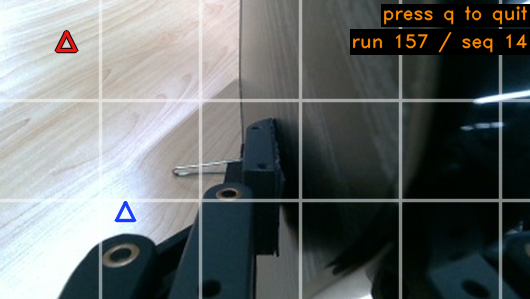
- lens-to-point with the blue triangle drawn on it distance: 27.5 centimeters
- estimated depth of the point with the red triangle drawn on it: 34.5 centimeters
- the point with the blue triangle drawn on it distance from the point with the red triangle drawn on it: 21.6 centimeters
